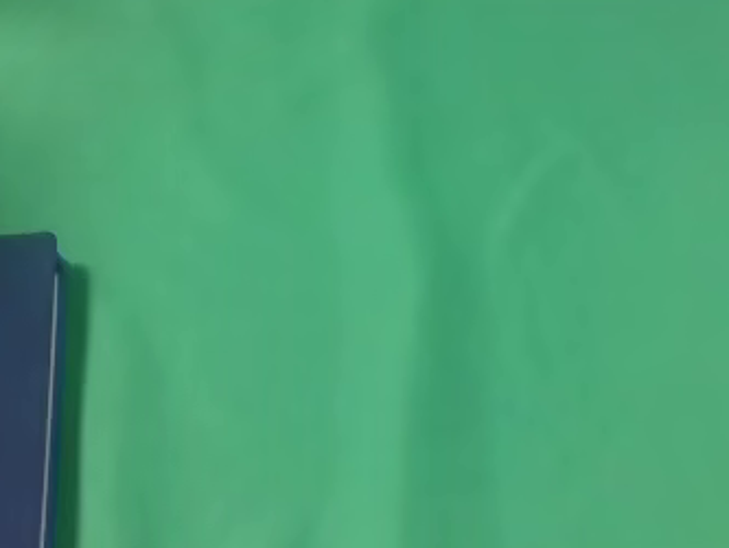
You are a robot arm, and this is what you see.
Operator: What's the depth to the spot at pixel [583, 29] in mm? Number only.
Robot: 559
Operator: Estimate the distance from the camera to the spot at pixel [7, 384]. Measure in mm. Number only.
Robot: 428
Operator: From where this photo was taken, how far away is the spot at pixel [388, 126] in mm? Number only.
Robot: 519
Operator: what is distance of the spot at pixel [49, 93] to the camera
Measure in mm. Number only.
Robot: 529
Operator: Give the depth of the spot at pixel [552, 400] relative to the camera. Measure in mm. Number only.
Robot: 437
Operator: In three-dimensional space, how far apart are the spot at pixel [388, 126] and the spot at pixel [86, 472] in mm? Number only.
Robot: 183
